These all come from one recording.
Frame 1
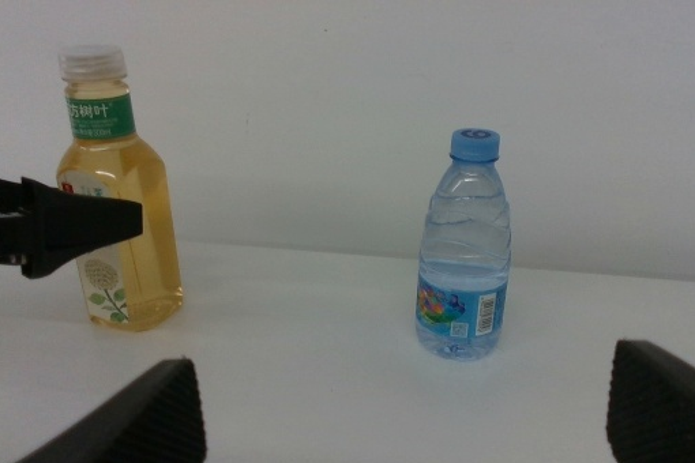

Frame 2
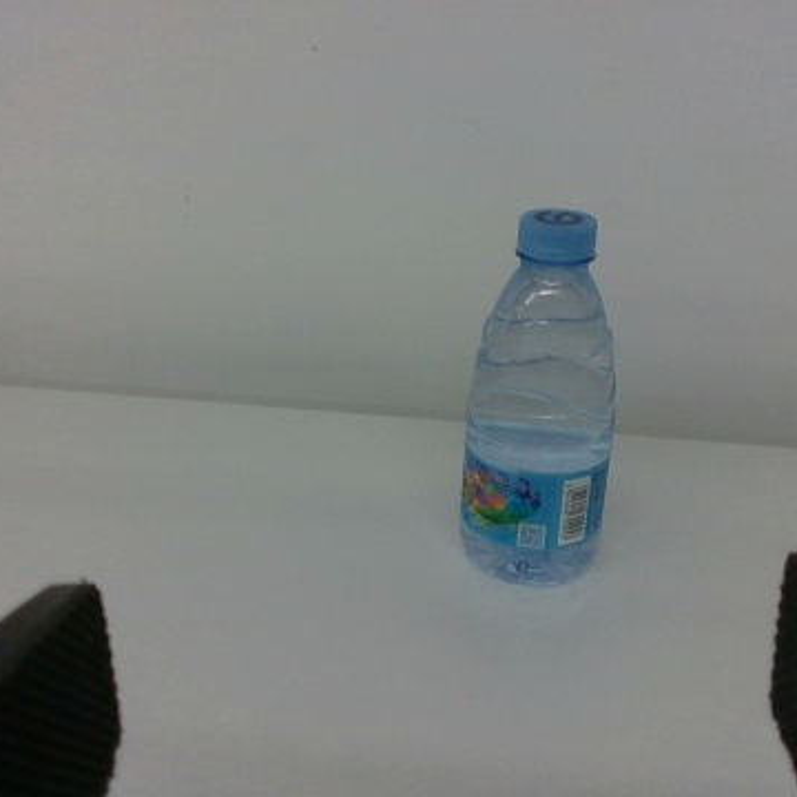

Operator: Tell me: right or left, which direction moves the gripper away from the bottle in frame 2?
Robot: Left
